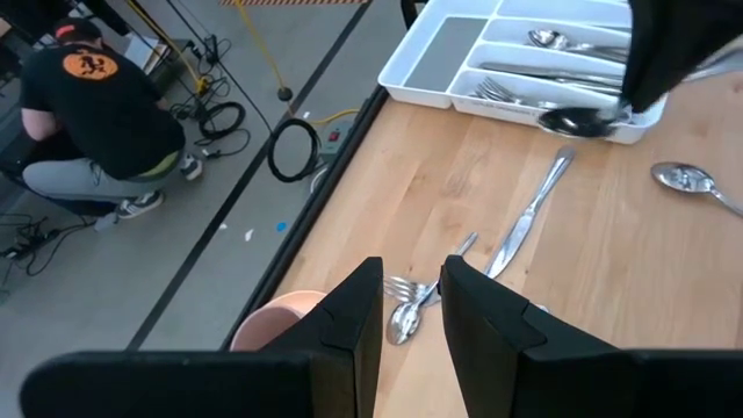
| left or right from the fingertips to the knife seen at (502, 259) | right |
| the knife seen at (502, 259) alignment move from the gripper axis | right by 140 millimeters and down by 149 millimeters |
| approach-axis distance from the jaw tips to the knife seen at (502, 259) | 304 millimeters |
